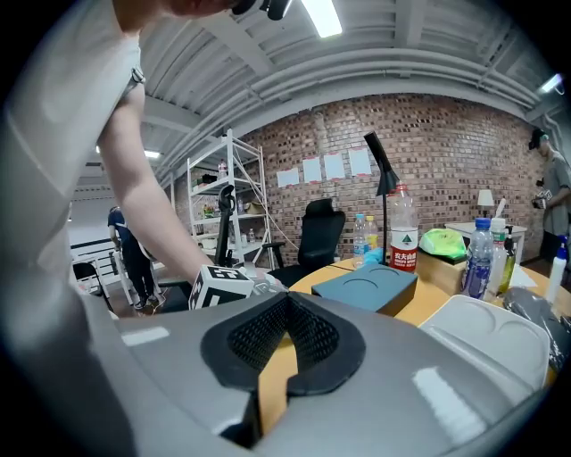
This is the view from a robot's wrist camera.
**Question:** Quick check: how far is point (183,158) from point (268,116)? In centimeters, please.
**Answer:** That's roughly 216.6 centimeters.

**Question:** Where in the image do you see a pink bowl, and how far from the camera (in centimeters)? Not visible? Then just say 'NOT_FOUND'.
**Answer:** NOT_FOUND

